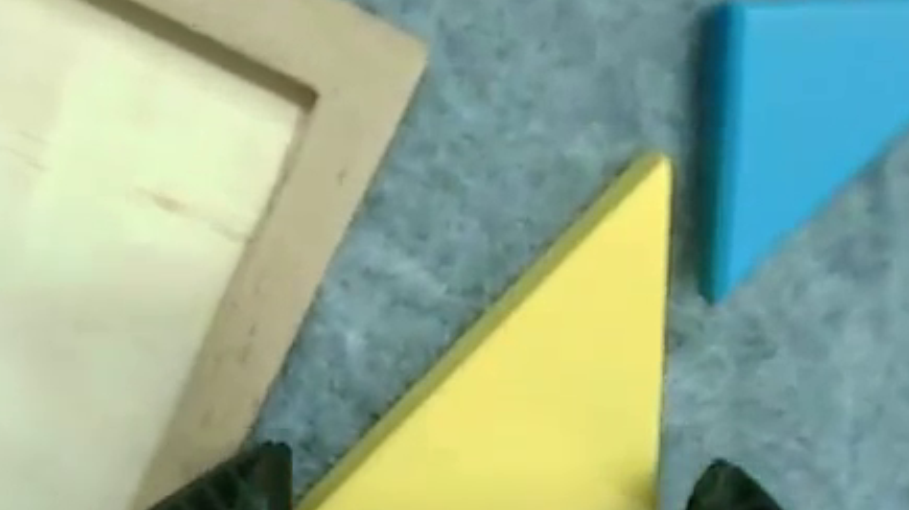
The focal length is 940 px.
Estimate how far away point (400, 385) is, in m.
0.12
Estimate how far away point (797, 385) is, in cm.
12.4
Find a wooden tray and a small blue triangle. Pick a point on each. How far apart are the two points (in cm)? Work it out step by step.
Wooden tray: at (17, 153), depth ≈ 11.2 cm
Small blue triangle: at (816, 80), depth ≈ 10.3 cm
Difference in the image plane ≈ 9.0 cm
Depth difference = 11.2 − 10.3 = 0.9 cm
Distance = √(difference in the image plane² + depth difference²) = √(9.0² + 0.9²) = 9.0 cm
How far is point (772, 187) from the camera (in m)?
0.11
